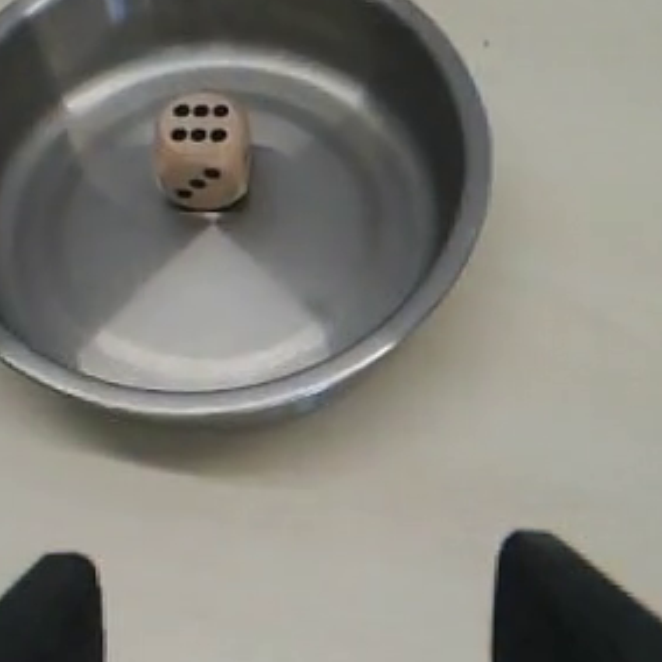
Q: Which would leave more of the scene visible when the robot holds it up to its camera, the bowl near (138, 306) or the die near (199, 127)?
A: the die
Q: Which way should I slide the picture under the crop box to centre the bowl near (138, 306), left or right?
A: right
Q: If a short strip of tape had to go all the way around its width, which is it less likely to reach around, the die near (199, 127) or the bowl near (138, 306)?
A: the bowl
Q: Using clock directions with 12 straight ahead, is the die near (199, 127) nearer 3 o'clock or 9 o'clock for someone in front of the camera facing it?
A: 3 o'clock
